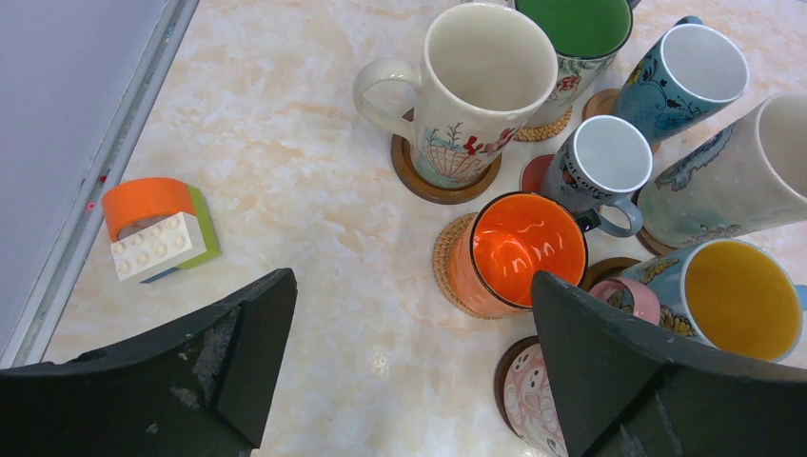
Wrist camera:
Q1. If every pixel's x is replaced by image width minus x, does the toy block located at (152, 251) then sit to the left or right of the orange mug located at (522, 238)?
A1. right

Q2. Between saying the coaster located at (541, 135) is on the photo's right and saying it is on the photo's left, which is the mistake, the first or the second?
A2. the second

Q3. Would a rightward swipe starting at the toy block located at (152, 251), as seen by the camera, head toward the orange mug located at (522, 238)?
A3. yes

